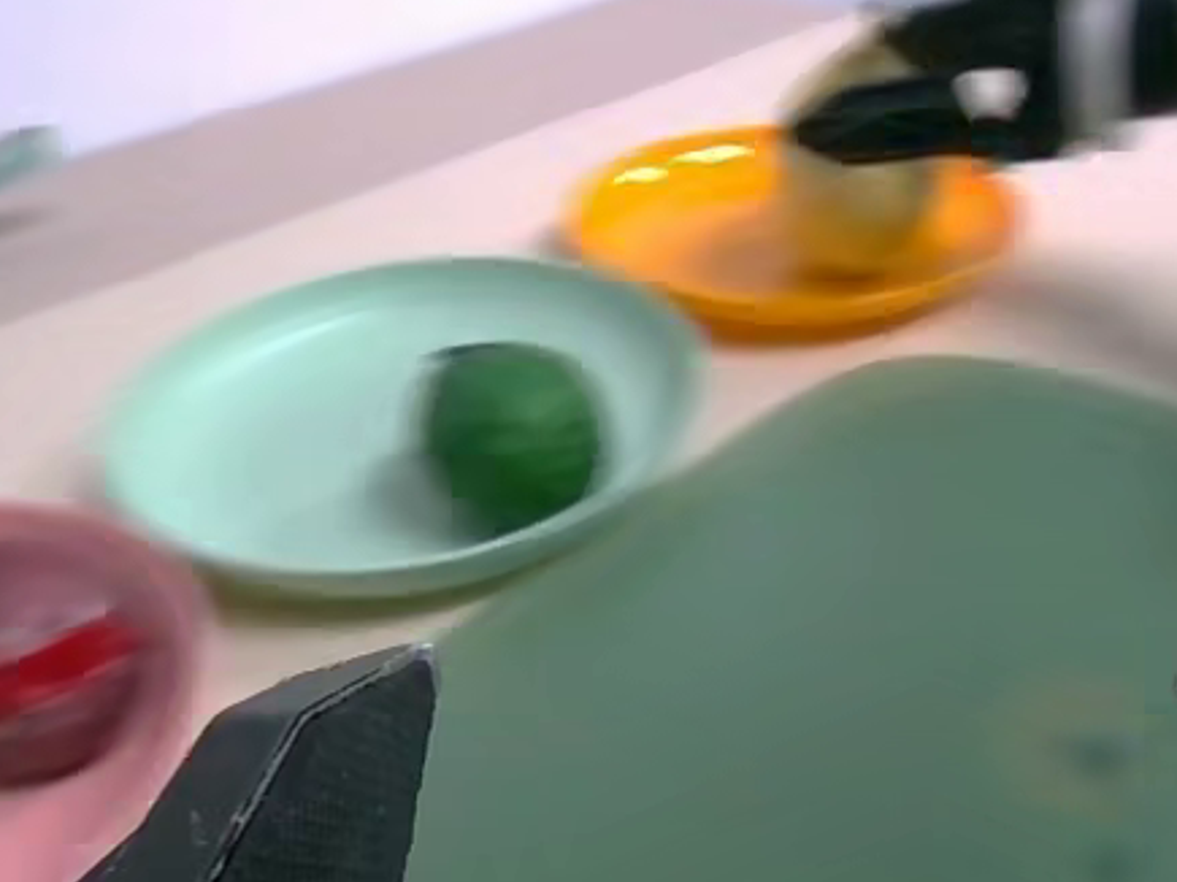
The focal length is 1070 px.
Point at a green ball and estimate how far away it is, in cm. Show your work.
Location: (510, 409)
Edges: (426, 438), (602, 438)
Apparent size = 602 − 426 = 176 px
True size ≈ 5.2 cm
Depth = focal length × true size / apparent size = 1070 × 5.2 / 176 = 31.6 cm
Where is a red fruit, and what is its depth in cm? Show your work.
Location: (4, 645)
Edges: (6, 542), (6, 785)
Apparent size = 785 − 542 = 243 px
True size ≈ 5.7 cm
Depth = focal length × true size / apparent size = 1070 × 5.7 / 243 = 25.1 cm
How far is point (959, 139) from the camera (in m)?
0.37
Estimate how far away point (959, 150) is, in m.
0.38
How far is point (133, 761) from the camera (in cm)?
25.2
